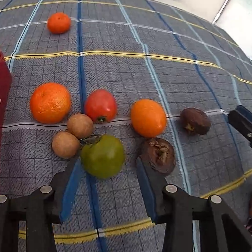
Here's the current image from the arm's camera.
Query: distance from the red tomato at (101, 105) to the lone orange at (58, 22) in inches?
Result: It's about 6.6 inches.
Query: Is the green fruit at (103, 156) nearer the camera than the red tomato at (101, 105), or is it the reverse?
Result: I'd say the green fruit.
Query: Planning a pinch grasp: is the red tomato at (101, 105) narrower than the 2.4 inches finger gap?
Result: Yes
